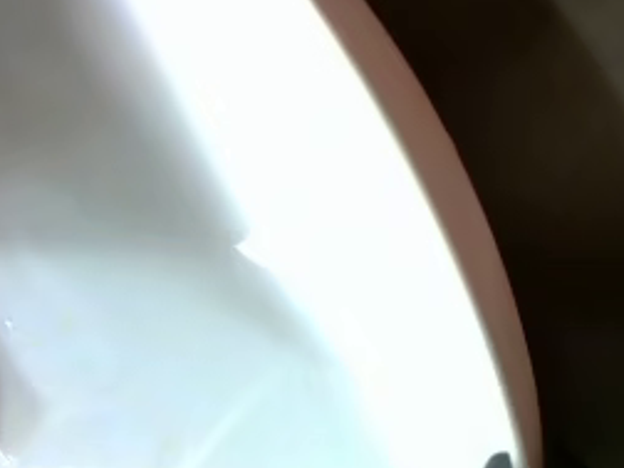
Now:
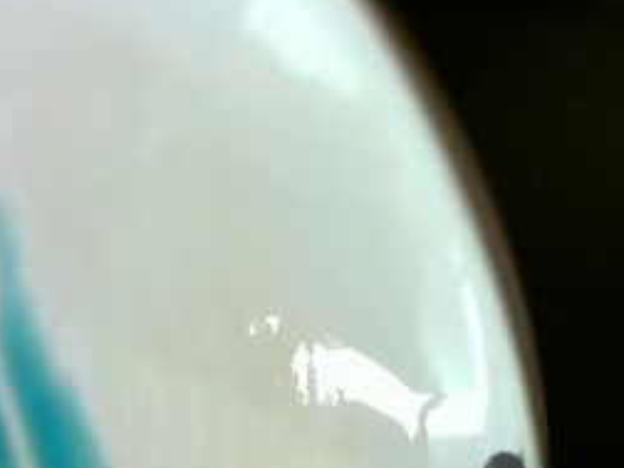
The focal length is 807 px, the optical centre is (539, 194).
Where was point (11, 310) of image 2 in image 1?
out of view
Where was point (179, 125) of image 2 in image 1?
out of view
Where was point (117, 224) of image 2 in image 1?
out of view
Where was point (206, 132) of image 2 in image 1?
out of view
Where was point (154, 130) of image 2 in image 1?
out of view
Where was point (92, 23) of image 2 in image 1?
out of view
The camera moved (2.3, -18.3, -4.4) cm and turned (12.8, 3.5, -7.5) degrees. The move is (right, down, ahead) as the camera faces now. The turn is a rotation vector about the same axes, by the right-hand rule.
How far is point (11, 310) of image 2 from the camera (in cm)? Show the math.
In image 1: out of view, so can't triangulate
Depth by eye ≈ 14.2 cm
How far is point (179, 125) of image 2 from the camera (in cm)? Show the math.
In image 1: out of view, so can't triangulate
Depth by eye ≈ 12.2 cm
